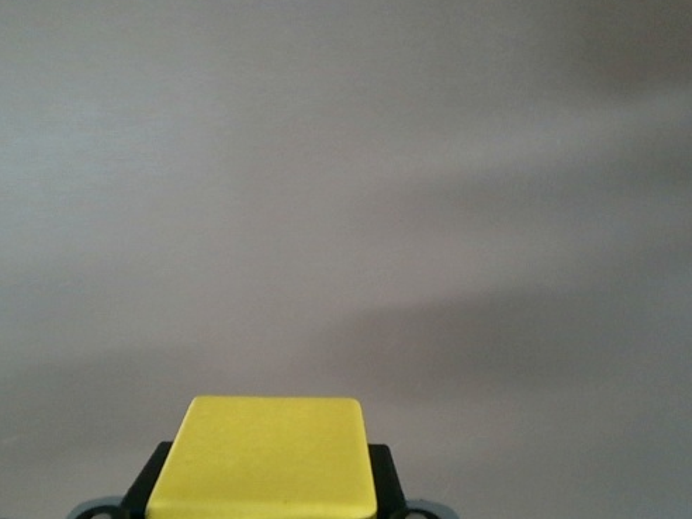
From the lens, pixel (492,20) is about 29.6 cm away.
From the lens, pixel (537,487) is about 34.7 cm away.
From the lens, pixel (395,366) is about 33.0 cm away.
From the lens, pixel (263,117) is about 30.1 cm away.
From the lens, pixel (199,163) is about 30.5 cm away.
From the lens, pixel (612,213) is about 31.7 cm away.
